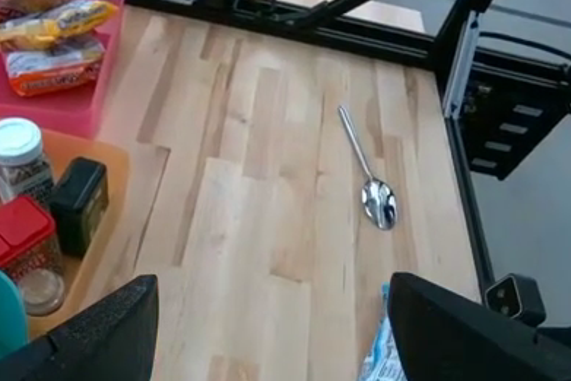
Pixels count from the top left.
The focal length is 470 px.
Query: Which border of the image, left or right, is nearer to the white-lidded jar at <16, 155>?
Result: Left
Query: Which thirds line could the dark box at <78, 205> reach without crossing the centre of the frame: right or left?
Result: Left
Query: Sorting the image centre and the dark box at <78, 205> by x ascending, which comes first, the object or the centre?
Result: The object
